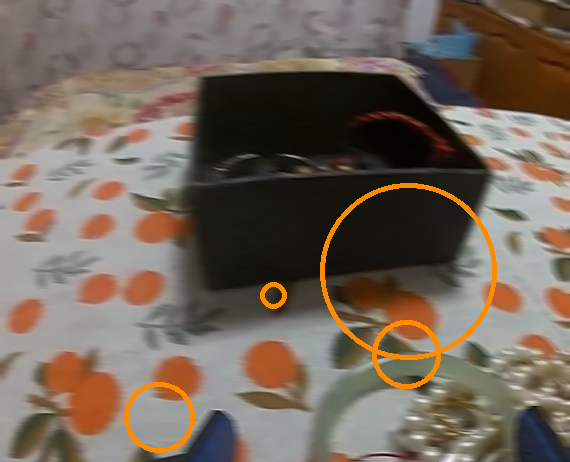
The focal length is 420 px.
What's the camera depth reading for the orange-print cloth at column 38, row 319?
175 mm
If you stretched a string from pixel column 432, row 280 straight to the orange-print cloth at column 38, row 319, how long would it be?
196 mm
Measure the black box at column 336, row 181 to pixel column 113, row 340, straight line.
115 mm
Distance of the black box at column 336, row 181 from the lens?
158 mm
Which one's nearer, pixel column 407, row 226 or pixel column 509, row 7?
pixel column 407, row 226
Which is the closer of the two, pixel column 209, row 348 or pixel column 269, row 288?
pixel column 209, row 348
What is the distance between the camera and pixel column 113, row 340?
166 mm
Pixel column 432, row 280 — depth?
193 mm
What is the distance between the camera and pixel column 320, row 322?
174 mm
